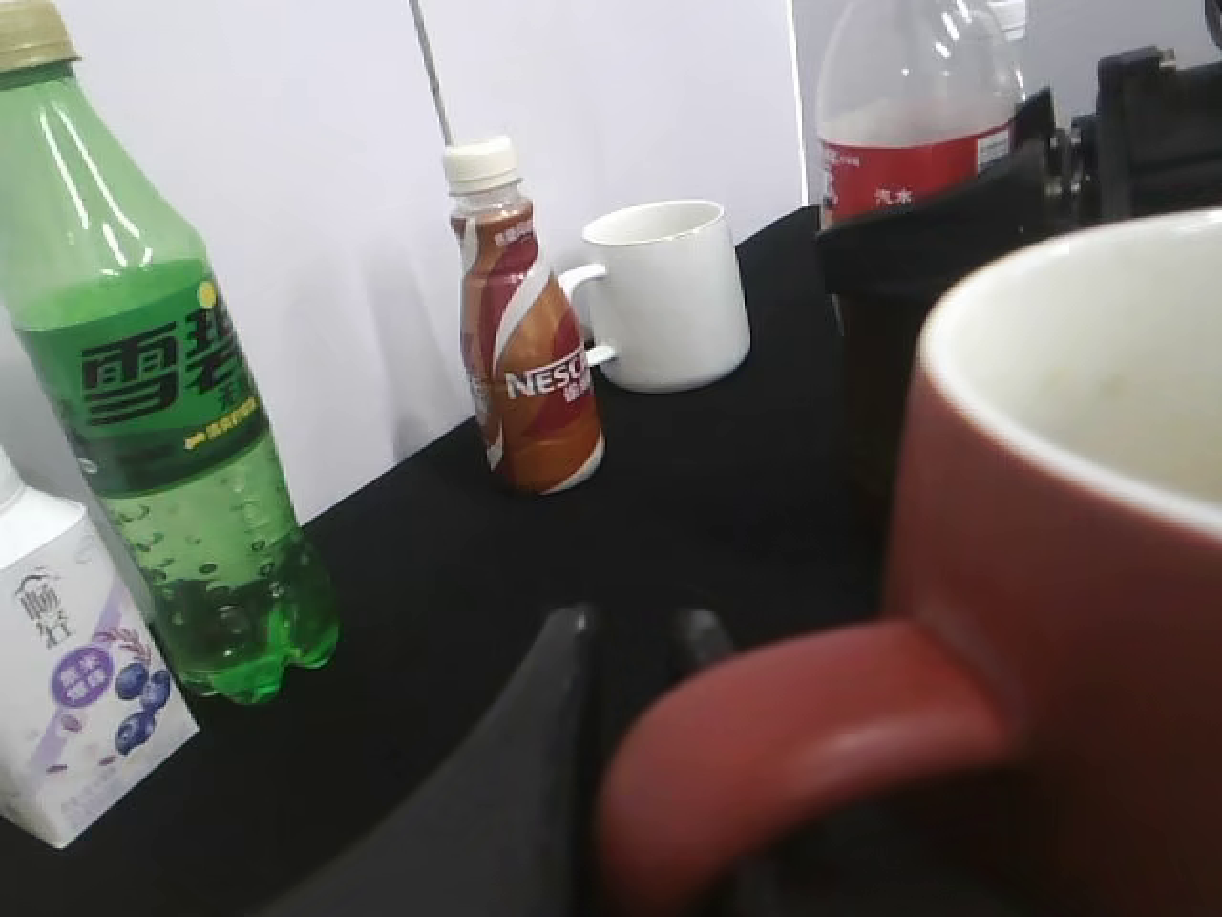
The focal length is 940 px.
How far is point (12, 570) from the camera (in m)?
0.27
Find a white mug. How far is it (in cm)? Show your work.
Position in the image: (669, 310)
Edge pixels: (591, 312), (739, 282)
Span in the image = √((739 - 591)² + (312 - 282)²) = 151 px
Actual span ≈ 8.4 cm
Distance = focal length × actual span / span in the image = 940 × 8.4 / 151 = 52.3 cm
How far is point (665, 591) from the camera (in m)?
0.35
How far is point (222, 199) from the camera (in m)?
0.41
